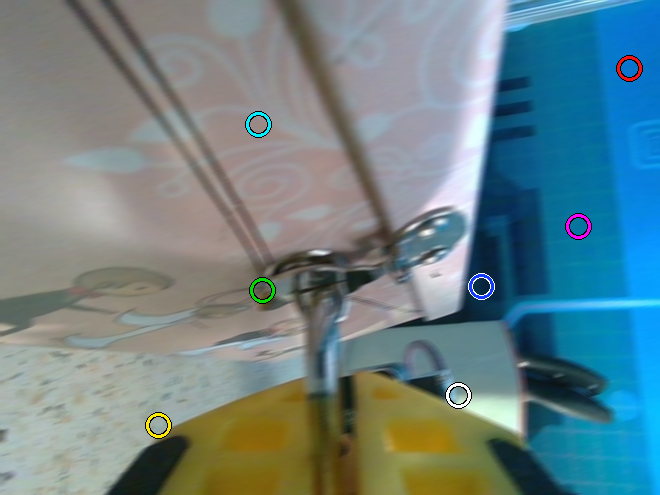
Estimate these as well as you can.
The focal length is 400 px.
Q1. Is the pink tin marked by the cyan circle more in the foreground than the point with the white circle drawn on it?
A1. Yes.

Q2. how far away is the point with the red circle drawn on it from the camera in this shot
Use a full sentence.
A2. The scene depth at the point with the red circle drawn on it is 63.1 cm.

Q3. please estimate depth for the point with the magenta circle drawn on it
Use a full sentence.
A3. In camera coordinates, the point with the magenta circle drawn on it has a depth of 63.5 cm.

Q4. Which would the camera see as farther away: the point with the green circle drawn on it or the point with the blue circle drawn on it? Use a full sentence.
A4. For the point with the green circle drawn on it versus the point with the blue circle drawn on it, the deeper object is the point with the blue circle drawn on it.

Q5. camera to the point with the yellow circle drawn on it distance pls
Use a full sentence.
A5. The point with the yellow circle drawn on it has a depth from the camera of 17.4 cm.

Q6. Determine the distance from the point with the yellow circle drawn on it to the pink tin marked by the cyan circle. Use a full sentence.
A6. The distance separating the point with the yellow circle drawn on it and the pink tin marked by the cyan circle is roughly 16.9 cm.

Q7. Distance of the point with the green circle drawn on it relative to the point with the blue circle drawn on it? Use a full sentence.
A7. The point with the green circle drawn on it lies at a distance from the point with the blue circle drawn on it of about 63.1 cm.

